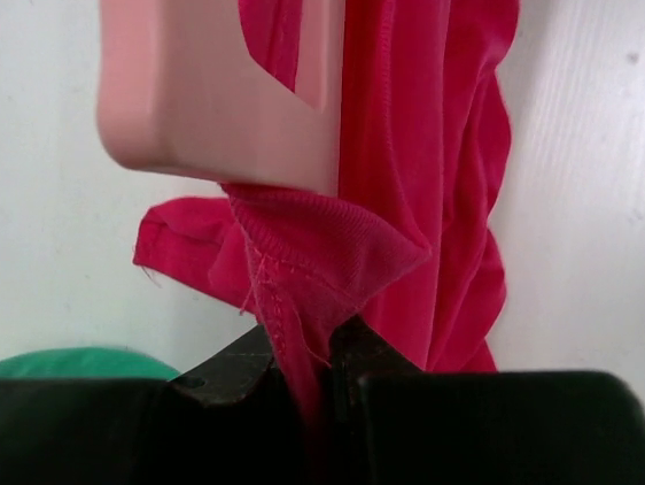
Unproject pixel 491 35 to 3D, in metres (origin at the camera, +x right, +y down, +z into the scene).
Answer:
(0.088, -0.108, 0.231)

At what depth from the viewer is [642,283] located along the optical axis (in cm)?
24.5

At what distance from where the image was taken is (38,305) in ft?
1.256

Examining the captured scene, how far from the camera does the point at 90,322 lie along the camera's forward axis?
14.47 inches

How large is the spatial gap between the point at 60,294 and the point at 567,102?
1.299ft

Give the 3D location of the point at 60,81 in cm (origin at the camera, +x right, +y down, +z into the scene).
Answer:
(-20.3, -12.5, 35.2)

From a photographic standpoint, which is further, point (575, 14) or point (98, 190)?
point (98, 190)

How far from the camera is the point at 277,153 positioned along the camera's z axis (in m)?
0.078

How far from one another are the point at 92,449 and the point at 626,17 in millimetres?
303

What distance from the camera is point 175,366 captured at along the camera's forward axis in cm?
34.7

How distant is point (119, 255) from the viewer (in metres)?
0.352

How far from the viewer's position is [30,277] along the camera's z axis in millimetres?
382

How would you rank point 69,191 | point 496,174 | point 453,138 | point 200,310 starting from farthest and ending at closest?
1. point 69,191
2. point 200,310
3. point 496,174
4. point 453,138

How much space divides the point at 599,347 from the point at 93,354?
0.344m

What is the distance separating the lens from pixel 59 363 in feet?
1.061

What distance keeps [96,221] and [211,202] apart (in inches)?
4.25

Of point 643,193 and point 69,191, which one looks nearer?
point 643,193
